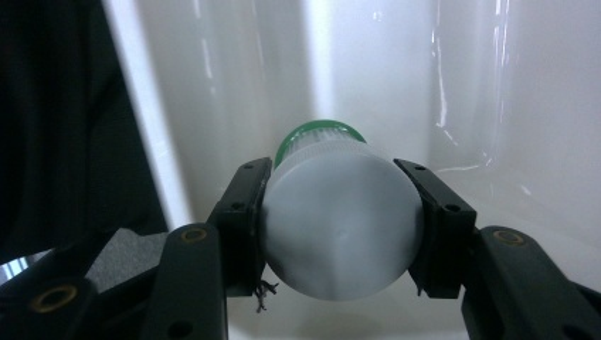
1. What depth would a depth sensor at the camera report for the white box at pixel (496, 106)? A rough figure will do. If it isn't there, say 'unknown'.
201 mm
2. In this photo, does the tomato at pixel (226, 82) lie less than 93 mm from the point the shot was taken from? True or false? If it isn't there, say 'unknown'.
unknown
